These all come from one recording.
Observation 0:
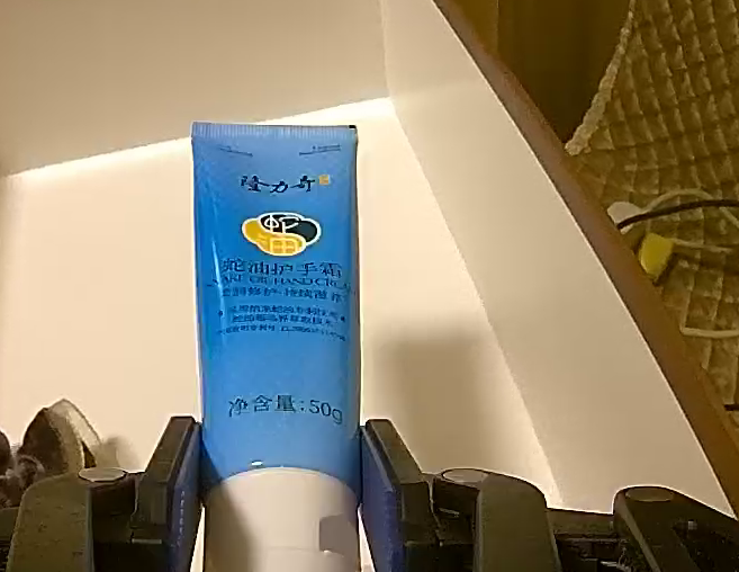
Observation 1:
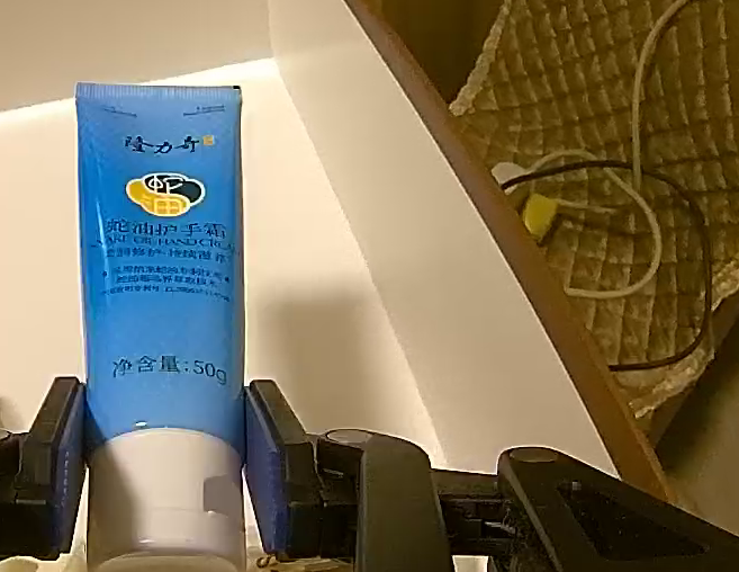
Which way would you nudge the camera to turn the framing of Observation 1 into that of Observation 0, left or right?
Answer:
left
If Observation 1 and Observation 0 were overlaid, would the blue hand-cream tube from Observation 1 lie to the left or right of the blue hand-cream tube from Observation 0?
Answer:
left
